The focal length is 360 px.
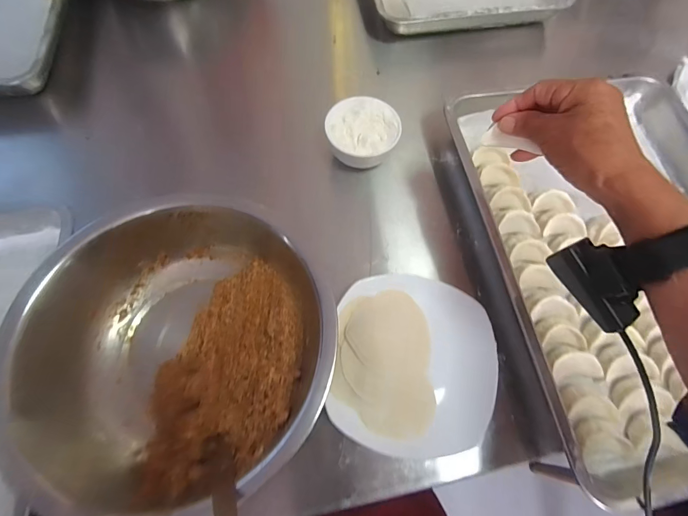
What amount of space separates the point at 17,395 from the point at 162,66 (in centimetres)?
68.5

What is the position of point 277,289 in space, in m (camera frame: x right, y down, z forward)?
(-0.073, 0.035, 0.404)

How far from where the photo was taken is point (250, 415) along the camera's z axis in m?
0.34

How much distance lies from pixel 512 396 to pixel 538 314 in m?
0.11

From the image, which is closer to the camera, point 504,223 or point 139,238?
point 139,238

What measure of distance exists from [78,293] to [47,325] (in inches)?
1.46

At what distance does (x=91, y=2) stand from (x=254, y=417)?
28.34 inches

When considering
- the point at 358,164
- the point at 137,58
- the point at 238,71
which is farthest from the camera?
the point at 238,71

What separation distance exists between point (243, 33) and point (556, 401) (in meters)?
0.85

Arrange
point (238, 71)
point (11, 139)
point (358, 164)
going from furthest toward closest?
point (238, 71) > point (11, 139) > point (358, 164)

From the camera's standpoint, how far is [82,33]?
606 millimetres

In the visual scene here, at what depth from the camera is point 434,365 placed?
38.4 centimetres

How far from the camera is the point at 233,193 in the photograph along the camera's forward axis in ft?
3.52

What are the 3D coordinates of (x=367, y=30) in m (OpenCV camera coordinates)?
(0.044, -0.417, 0.639)

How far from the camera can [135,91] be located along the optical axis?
72.9 cm

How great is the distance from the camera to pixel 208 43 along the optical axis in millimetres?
725

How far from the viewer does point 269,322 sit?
39.0cm

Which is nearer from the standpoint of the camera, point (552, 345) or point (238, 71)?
point (552, 345)

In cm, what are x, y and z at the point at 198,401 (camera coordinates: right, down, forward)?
(-13.4, 13.3, 34.0)

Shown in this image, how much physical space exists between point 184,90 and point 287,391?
0.71 metres

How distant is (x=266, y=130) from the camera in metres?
1.07

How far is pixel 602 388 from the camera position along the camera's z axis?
0.39 m
